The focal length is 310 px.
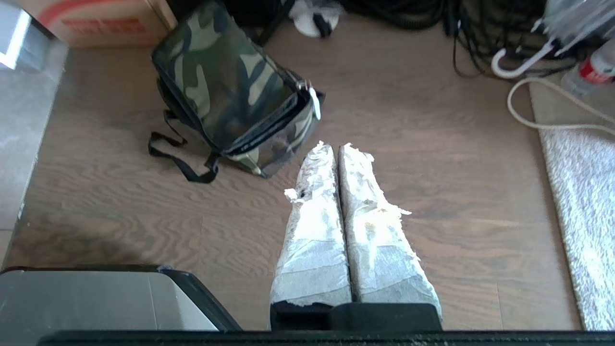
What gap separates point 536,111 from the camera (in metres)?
0.700

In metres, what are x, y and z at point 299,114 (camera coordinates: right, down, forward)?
(-0.017, -0.110, 0.562)

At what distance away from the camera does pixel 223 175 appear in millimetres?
708

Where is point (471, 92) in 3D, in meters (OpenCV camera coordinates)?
(0.384, -0.198, 0.731)

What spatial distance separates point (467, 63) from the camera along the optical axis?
754 millimetres

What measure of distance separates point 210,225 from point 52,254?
0.355m

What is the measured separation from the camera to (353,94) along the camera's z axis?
74.8 cm

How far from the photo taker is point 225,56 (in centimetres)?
59.3

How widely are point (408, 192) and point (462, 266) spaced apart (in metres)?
0.180

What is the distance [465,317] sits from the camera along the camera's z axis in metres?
0.595

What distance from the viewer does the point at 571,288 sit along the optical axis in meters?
0.609

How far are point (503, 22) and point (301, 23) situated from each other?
1.664 ft

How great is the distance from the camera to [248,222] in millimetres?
673

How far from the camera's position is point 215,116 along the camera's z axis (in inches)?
22.70

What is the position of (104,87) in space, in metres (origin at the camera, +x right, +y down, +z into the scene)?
(-0.528, -0.229, 0.800)

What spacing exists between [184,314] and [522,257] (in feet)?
2.072

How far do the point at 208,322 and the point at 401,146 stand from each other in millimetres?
521

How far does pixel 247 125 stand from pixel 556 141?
0.666 meters
